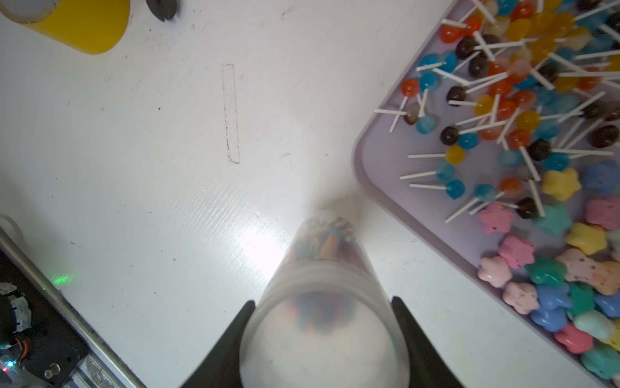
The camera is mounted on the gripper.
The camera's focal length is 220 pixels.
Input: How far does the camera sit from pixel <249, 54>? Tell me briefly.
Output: Somewhere near 20.7 centimeters.
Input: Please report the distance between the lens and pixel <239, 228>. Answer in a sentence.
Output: It's about 21.9 centimeters away.
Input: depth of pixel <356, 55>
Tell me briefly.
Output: Depth: 19.4 centimeters.
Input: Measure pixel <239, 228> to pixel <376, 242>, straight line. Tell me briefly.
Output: Best guess: 13.4 centimeters.
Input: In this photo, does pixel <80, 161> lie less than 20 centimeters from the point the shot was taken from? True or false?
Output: False
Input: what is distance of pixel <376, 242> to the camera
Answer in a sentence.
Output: The depth is 20.1 centimeters.
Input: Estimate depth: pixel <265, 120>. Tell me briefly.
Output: 20.9 centimeters, roughly.
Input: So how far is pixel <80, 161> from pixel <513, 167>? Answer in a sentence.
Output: My estimate is 42.6 centimeters.
